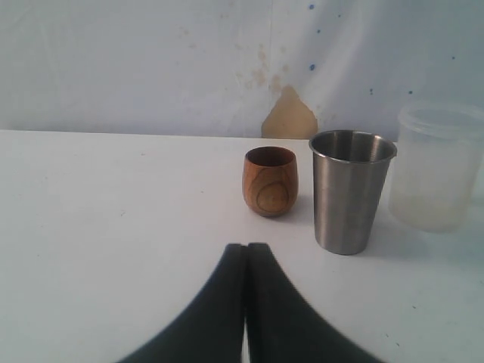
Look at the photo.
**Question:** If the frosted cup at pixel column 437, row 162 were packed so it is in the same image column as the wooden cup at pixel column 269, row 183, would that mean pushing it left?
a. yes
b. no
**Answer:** a

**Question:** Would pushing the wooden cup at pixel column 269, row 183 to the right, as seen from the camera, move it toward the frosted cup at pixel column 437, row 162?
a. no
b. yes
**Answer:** b

